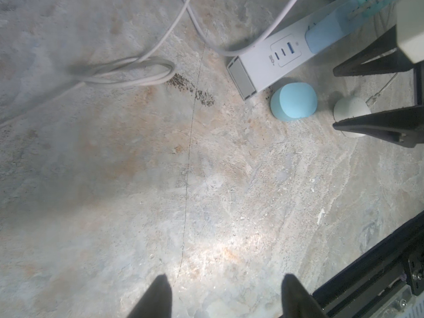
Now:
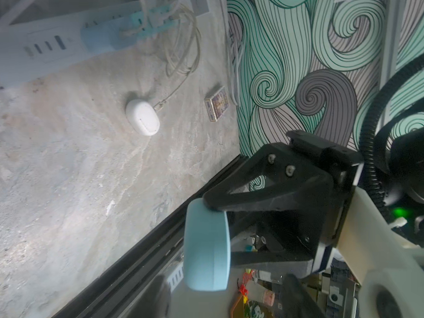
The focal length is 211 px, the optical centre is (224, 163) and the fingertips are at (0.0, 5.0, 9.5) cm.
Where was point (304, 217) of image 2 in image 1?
out of view
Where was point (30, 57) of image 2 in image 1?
[272, 64]
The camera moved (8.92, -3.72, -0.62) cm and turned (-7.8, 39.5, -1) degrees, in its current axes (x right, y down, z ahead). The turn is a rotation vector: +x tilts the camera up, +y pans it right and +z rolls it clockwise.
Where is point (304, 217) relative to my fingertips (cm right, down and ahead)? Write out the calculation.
In image 1: out of view, so can't triangulate
Depth ≈ 16.4 cm
Right of the camera ≈ 6.2 cm
Down from the camera ≈ 4.0 cm
From the fingertips = (right, down, depth) - fingertips = (6.2, 4.0, 16.4) - (0.0, 5.0, 9.5) = (6.2, -1.0, 6.9) cm
Would closing now pinch that exact spot? no
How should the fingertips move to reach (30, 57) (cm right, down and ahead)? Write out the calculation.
In image 1: (272, 64)
Lens distortion: small
With the camera's turn undone = (272, 64) rotated by (7.8, -39.5, 1) degrees = (118, 14)
Disparity in x = 118 - 30 = 88 px
Pixels from centre = 118 - 224 = -106 px
Depth = (focal length · move right - pixels from centre · move ahead) / disparity = (211 · 8.92 - (-106) · (-0.62)) / 88 = (1882.12 - 65.72) / 88 = 1816.4 / 88 = 20.6 cm
Right of the camera ≈ -19.1 cm
Down from the camera ≈ -9.7 cm
From the fingertips = (right, down, depth) - fingertips = (-19.1, -9.7, 20.6) - (0.0, 5.0, 9.5) = (-19.1, -14.7, 11.1) cm
Would closing now pinch that exact spot? no
